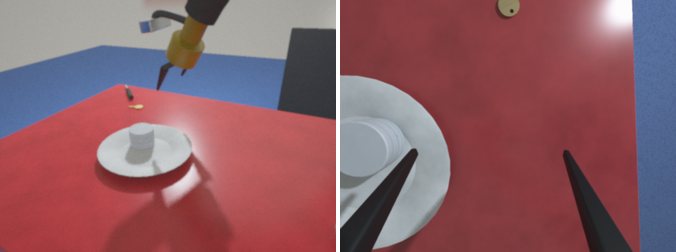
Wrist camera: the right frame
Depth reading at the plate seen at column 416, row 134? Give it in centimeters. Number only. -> 18.9
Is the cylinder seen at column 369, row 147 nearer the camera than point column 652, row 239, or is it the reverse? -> cylinder seen at column 369, row 147
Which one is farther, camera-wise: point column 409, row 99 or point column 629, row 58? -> point column 629, row 58
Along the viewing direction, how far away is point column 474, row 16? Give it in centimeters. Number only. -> 18.9
